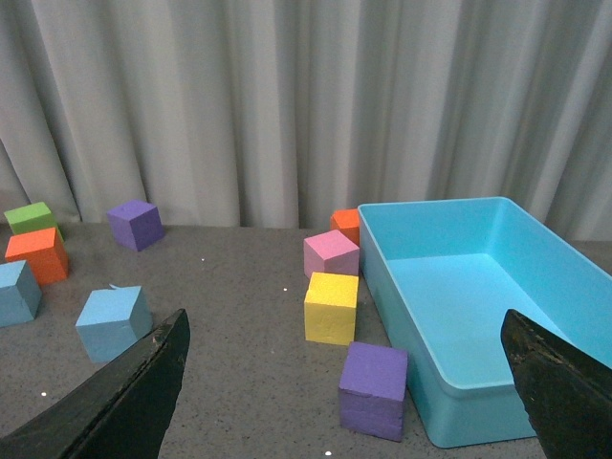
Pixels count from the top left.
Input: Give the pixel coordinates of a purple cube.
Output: (374,386)
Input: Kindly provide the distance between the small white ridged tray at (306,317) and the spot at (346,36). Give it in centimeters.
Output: Not found.
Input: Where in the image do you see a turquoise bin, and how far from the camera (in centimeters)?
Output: (421,401), 35.4 centimetres
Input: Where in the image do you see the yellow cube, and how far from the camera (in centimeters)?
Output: (325,292), 43.5 centimetres
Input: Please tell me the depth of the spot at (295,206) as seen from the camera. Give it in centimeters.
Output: 69.2
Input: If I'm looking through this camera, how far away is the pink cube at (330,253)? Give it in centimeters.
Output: 50.9
